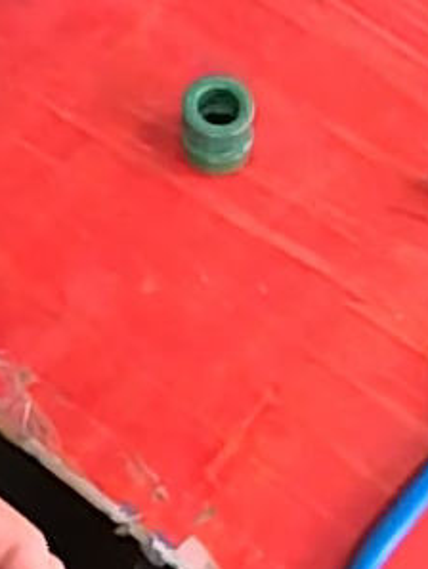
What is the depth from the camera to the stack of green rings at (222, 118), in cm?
46.6
